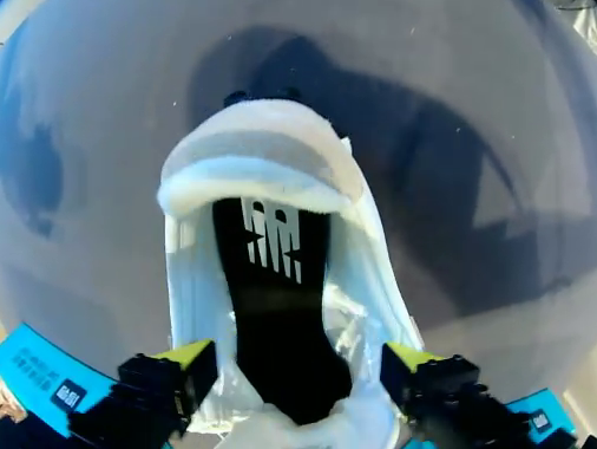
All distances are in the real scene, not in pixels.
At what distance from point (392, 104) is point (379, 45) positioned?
0.156 ft

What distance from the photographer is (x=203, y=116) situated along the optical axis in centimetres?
15.6

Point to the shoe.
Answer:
(261, 155)

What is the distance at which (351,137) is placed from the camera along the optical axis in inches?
6.16

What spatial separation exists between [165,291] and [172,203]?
15.2 centimetres

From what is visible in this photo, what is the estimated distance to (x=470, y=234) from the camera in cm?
16.8

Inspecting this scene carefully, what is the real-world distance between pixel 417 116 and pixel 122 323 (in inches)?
13.07

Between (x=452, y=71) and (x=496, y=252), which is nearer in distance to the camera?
(x=452, y=71)

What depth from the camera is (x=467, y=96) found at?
14.1 centimetres

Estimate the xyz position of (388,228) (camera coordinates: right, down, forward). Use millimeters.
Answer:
(64, 2, 170)

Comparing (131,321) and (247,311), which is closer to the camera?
(247,311)

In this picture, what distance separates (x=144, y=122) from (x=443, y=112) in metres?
0.223

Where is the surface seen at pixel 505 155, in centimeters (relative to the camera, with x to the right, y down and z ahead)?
(17.1, -6.3, 14.9)

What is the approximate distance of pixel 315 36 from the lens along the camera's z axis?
13.9 cm

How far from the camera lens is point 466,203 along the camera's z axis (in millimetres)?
162

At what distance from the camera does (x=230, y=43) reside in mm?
141

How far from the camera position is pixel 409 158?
0.157m

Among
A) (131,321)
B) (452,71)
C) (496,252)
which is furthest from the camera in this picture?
(131,321)
